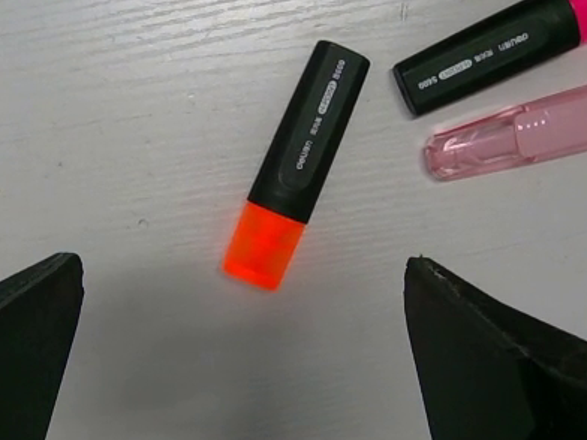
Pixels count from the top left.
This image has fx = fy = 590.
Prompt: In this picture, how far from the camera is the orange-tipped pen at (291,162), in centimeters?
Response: Its depth is about 23.9 cm.

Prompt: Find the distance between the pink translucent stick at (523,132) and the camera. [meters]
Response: Depth: 0.250 m.

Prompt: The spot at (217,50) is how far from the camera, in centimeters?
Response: Close to 24.2 cm.

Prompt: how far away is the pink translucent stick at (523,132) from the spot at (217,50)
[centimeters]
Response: About 13.2 cm, straight-line.

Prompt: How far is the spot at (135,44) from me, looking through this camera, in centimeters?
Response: It's about 23.9 cm away.

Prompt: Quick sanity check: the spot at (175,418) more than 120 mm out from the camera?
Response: Yes

